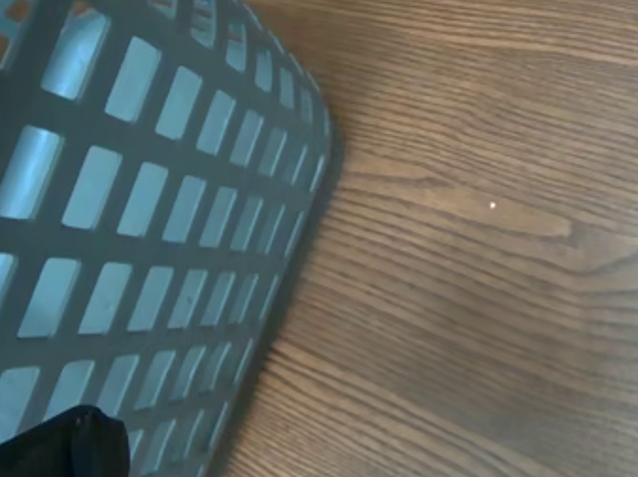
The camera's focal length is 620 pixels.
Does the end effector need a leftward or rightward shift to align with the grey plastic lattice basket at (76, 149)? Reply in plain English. Looks like left.
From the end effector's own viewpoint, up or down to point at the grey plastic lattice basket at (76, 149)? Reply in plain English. It's up.
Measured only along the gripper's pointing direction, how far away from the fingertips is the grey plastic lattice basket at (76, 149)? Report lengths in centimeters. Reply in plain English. Something like 10.0 cm.
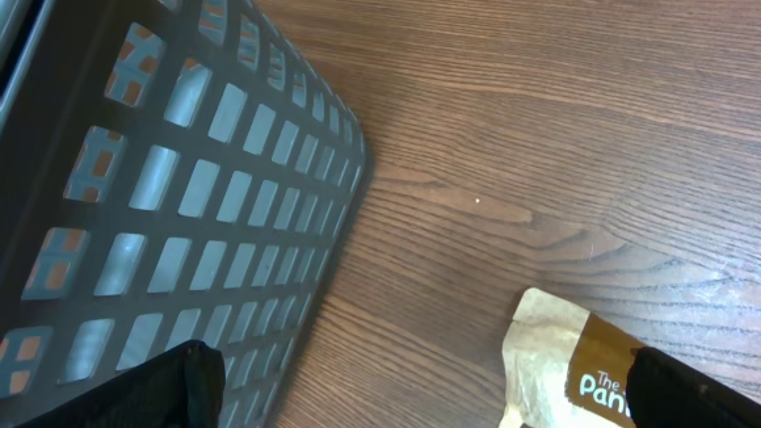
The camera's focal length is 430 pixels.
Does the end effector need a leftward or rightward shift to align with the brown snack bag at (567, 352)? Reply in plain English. Looks like right.
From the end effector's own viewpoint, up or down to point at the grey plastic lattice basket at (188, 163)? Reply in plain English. It's up.
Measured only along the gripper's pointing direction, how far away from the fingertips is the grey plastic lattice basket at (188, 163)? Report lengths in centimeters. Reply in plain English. Something like 10.0 cm.
